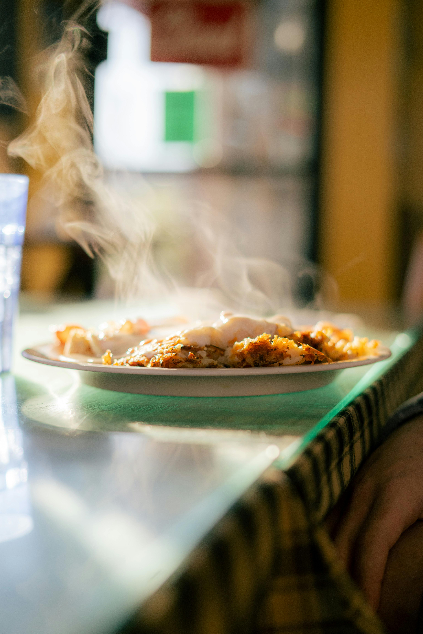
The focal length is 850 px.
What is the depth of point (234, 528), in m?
0.439
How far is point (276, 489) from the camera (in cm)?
47.1
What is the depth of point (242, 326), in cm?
66.9
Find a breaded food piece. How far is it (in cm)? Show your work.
Position in the image: (221, 357)
Endpoints: (103, 361), (324, 355)
Apparent size = √((324 − 103)² + (361 − 355)²) = 221 px
Real size ≈ 16.7 cm
Distance = focal length × real size / apparent size = 850 × 16.7 / 221 = 64.2 cm
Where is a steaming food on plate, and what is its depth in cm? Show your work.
Position in the image: (247, 345)
Endpoints: (66, 343), (378, 343)
Apparent size = 378 − 66 = 312 px
Real size ≈ 24.0 cm
Distance = focal length × real size / apparent size = 850 × 24.0 / 312 = 65.4 cm
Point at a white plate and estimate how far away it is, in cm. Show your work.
Position in the image: (202, 376)
Endpoints: (22, 354), (385, 359)
Apparent size = √((385 − 22)² + (359 − 354)²) = 363 px
Real size ≈ 26.8 cm
Distance = focal length × real size / apparent size = 850 × 26.8 / 363 = 62.8 cm
